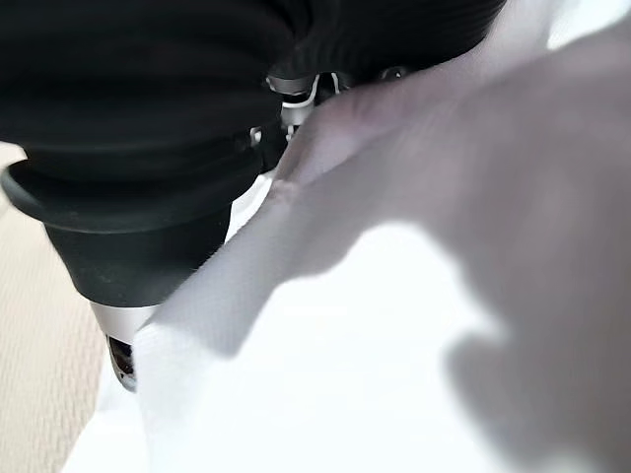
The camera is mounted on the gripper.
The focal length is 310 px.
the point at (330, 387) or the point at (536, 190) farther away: point at (536, 190)
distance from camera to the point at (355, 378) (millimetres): 64
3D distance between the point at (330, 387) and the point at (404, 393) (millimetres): 15
